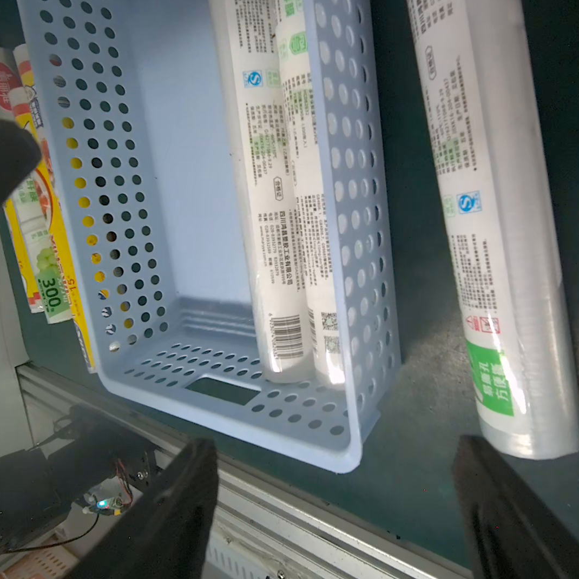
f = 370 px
Determine the vertical component, in the gripper camera image, of the light blue basket at <113, 2>'s offset from the gripper's pointing line.
[A] 12.9 centimetres up [B] 12.9 centimetres down
A
What direction, left or right, puts the gripper in line with the light blue basket at <113, 2>?
[A] left [B] right
A
So how far away from us is the light blue basket at <113, 2> in this picture?
[A] 122.3 centimetres [B] 31.0 centimetres [C] 15.6 centimetres [D] 61.6 centimetres
B
